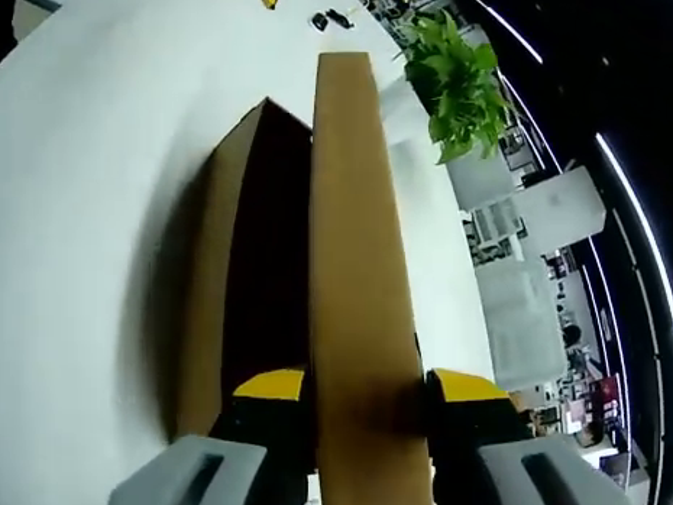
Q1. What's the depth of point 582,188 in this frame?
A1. 413.5 centimetres, roughly.

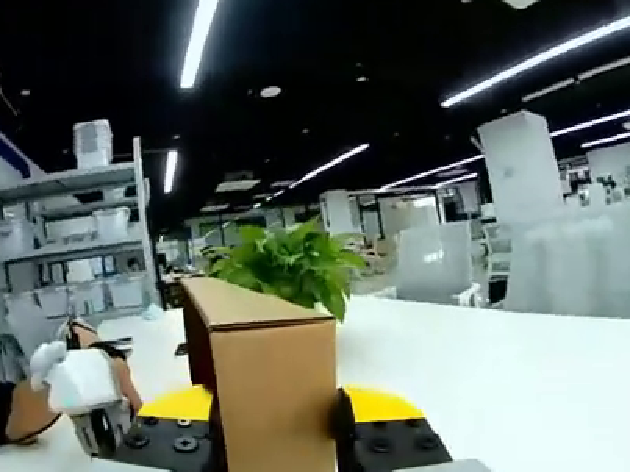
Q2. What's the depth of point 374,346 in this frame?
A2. 79.1 centimetres, roughly.

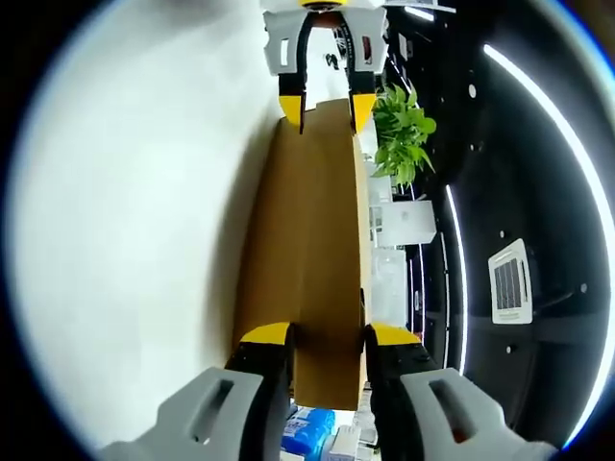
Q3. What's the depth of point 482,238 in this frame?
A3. 268.3 centimetres, roughly.

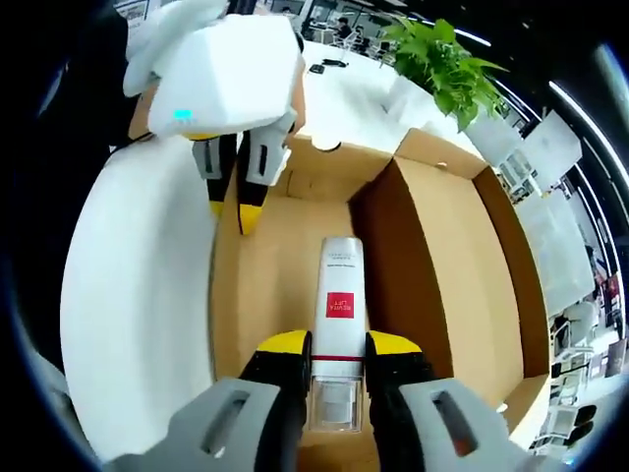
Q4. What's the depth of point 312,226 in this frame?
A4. 24.2 centimetres, roughly.

